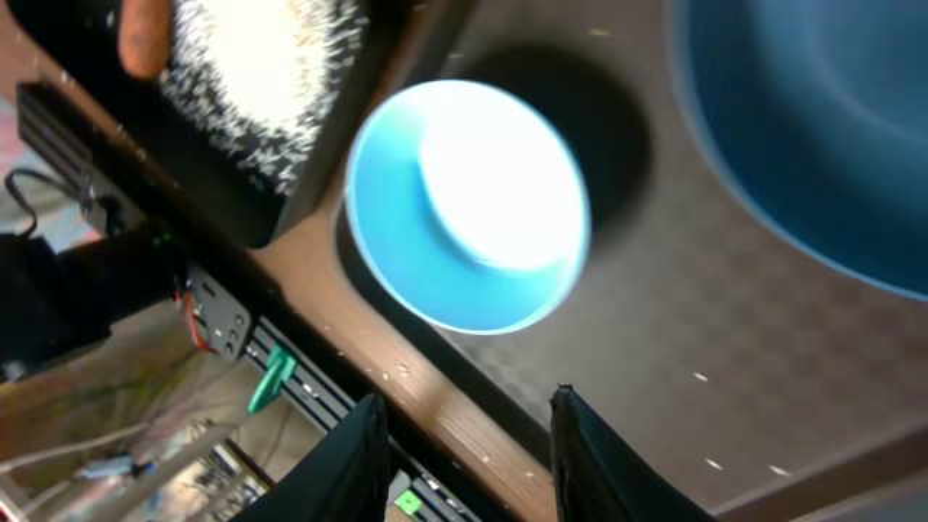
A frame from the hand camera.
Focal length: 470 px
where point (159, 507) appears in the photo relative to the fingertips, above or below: below
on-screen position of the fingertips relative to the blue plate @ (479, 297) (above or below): below
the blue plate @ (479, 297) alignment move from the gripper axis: 1.0 cm right, 5.4 cm down
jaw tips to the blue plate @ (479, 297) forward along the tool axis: 15.1 cm
